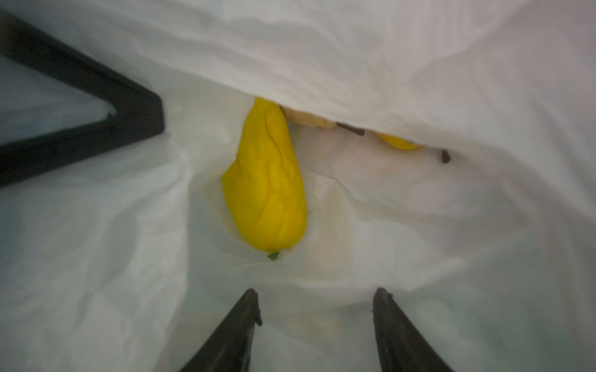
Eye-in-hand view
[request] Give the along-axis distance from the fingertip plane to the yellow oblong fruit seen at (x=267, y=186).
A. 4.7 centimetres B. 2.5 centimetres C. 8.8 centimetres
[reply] A. 4.7 centimetres
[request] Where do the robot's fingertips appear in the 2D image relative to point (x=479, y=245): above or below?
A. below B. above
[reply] A. below
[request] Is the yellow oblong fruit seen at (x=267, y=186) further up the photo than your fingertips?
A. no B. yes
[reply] B. yes
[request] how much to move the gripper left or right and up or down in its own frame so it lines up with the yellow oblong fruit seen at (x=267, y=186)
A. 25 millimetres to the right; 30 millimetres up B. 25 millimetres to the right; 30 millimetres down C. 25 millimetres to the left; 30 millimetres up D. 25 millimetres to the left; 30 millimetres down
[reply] C. 25 millimetres to the left; 30 millimetres up
